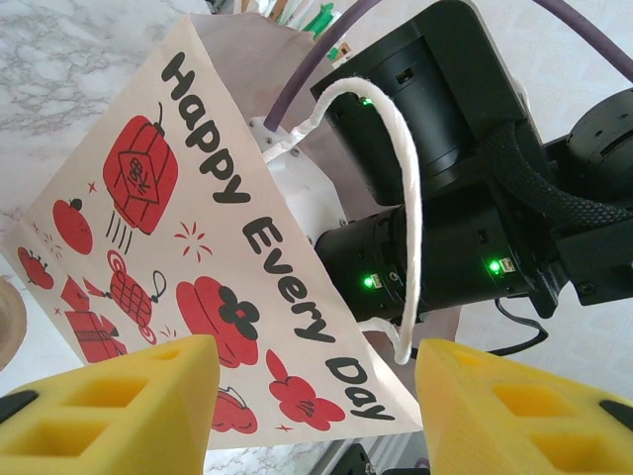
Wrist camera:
The depth of the point at (x=78, y=328) minus the depth of the point at (x=380, y=42) comes out to 145 mm.
The depth of the point at (x=612, y=355) minus the depth of the point at (x=347, y=352) comes out to 351 mm.
The depth of the point at (x=434, y=272) minus the depth of the point at (x=69, y=389) comes out to 104 mm.
A string stretched from the point at (x=69, y=389) to the point at (x=232, y=320) would measure 125 mm.
